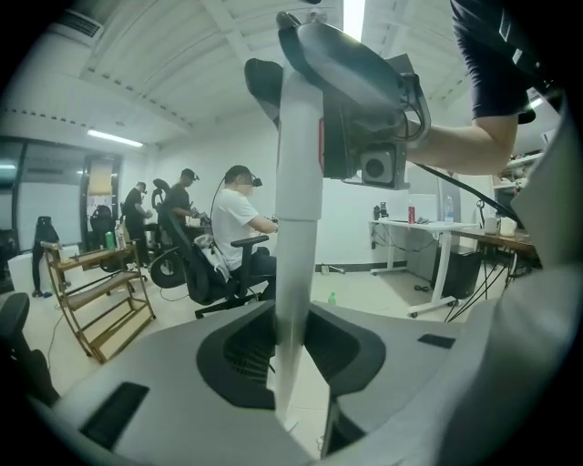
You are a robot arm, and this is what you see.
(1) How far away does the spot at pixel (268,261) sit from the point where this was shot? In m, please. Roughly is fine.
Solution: 1.0 metres
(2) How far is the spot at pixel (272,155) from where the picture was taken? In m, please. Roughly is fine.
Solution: 2.0 metres
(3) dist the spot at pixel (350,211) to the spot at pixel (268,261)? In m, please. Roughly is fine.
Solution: 1.4 metres
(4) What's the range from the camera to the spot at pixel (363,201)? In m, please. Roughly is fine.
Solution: 1.8 metres
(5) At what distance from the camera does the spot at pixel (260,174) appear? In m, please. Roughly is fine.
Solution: 2.0 metres
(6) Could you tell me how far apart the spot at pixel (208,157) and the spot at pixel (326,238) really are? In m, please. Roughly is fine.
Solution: 2.5 metres
